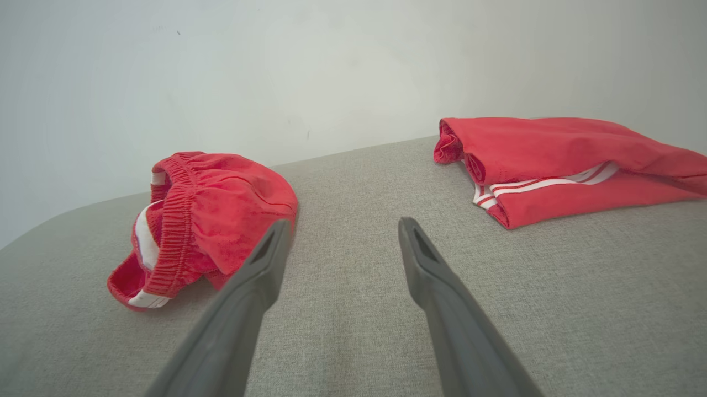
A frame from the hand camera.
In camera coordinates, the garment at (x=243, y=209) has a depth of 8.0 inches.
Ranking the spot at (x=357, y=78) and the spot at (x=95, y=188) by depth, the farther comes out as the spot at (x=95, y=188).
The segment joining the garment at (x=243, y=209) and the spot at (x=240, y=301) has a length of 5.7 inches.
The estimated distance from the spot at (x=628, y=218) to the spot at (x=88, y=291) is 19.5 inches.
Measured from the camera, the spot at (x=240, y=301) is 2.8 inches away.
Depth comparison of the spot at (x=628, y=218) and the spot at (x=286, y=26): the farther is the spot at (x=286, y=26).
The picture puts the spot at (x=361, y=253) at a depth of 9.0 inches.
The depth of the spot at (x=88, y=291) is 10.2 inches.
